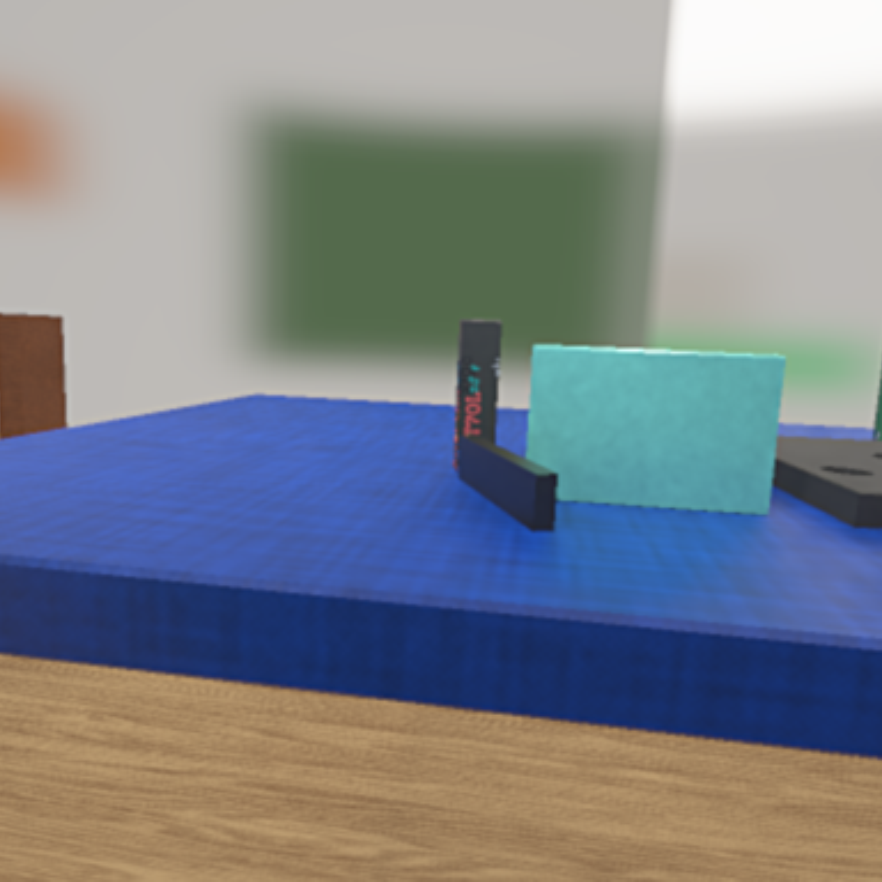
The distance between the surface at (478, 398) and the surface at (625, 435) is 82 mm.
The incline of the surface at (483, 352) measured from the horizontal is 90 degrees.
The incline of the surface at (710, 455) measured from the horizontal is 90 degrees.
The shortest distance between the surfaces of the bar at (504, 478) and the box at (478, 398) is 14 mm.
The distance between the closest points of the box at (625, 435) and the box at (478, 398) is 41 mm.
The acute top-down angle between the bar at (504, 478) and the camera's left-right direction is 75 degrees.
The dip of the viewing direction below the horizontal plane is 9 degrees.
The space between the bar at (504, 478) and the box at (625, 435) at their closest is 7 mm.
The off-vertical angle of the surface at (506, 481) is 0 degrees.
